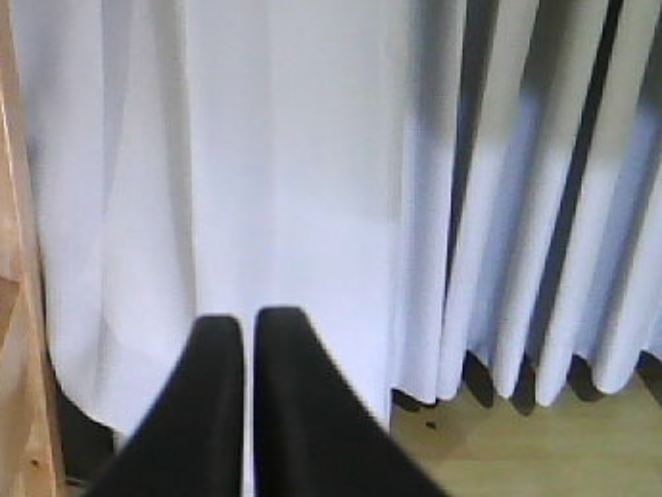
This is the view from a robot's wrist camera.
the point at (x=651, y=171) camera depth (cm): 125.8
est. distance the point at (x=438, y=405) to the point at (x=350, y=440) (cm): 140.9
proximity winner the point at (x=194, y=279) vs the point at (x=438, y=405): point at (x=194, y=279)
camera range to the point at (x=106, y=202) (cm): 103.3
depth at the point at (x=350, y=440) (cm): 8.9
